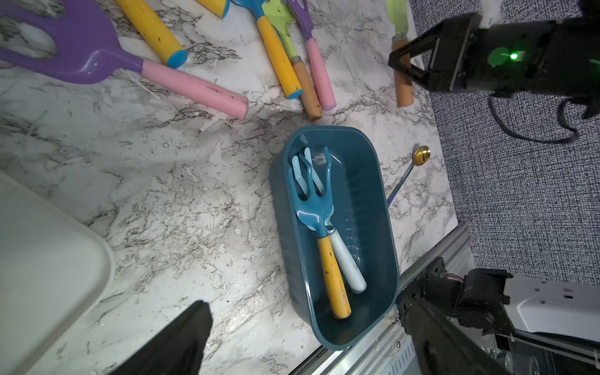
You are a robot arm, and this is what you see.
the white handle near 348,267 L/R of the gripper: right
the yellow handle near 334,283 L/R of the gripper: right
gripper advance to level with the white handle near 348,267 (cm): 16.2
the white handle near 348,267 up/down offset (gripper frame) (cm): 14.2 down
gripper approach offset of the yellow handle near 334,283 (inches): 5.0
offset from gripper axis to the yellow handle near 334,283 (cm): 3.6 right; 13.2 down
